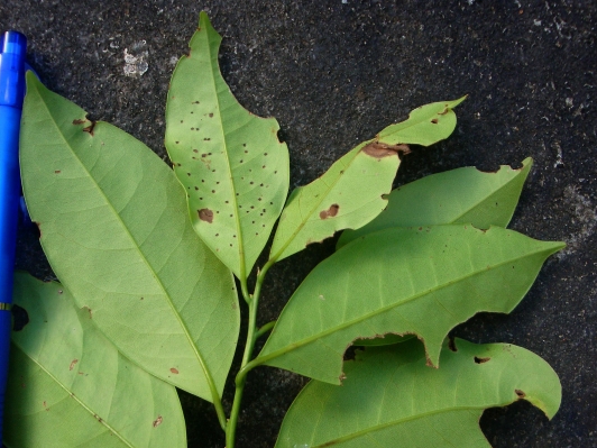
Give the 3D distance separating the green leaf at (126, 244) and the leaf midrib at (146, 263).
Answer:
0.008 meters.
More than 0.053 meters wide: is that true of the green leaf at (126, 244)? Yes or no?
Answer:
No.
Please estimate the real-world length of the leaf midrib at (146, 263), taking its longest visible dimension.
Answer:
0.099 meters.
